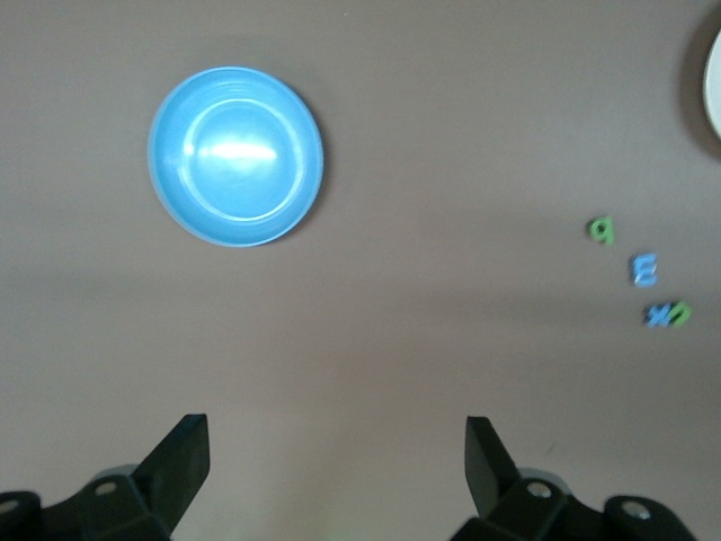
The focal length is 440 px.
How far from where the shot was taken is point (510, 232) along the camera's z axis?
52.4 centimetres

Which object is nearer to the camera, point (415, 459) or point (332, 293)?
point (332, 293)

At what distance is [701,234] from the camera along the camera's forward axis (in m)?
0.52

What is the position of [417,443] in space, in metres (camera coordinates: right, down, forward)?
(0.072, 0.227, 0.589)

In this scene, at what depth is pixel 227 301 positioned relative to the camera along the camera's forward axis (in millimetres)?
556

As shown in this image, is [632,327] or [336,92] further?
[632,327]

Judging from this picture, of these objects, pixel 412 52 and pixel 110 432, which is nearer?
pixel 412 52

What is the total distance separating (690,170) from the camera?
0.50 metres

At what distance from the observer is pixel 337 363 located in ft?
1.86

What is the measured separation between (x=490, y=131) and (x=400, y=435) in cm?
40.3

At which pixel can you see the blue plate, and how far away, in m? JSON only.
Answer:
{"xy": [234, 154], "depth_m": 0.510}

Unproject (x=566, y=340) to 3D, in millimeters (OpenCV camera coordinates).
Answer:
(257, 83, 552)

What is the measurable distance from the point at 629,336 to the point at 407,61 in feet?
1.42

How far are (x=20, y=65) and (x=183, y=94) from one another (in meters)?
0.20

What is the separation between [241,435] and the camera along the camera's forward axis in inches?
23.51

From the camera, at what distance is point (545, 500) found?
0.327ft

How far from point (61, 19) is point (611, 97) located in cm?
62.7

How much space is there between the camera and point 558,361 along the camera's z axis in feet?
1.83
